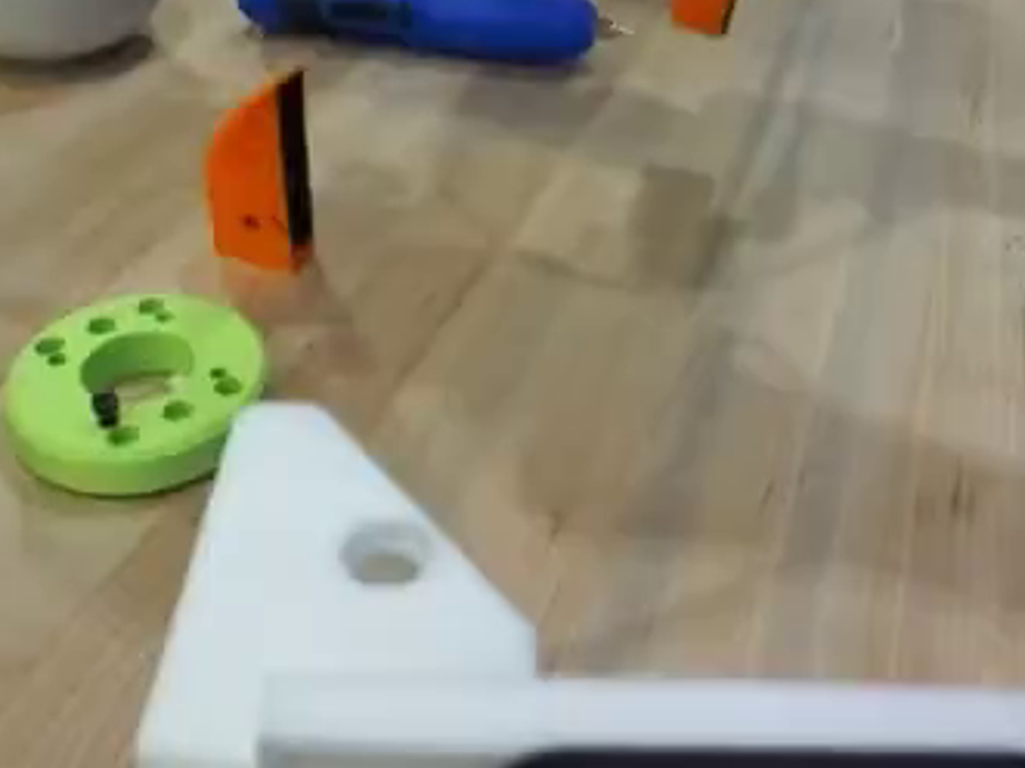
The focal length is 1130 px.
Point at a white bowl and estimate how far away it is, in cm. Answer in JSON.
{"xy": [29, 7], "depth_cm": 56.4}
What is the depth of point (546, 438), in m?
0.404
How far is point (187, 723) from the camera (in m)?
0.111
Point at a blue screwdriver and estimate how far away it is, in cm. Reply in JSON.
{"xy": [462, 17], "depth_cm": 62.8}
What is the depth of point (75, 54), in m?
0.604
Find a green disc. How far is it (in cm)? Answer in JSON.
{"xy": [159, 348], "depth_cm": 41.0}
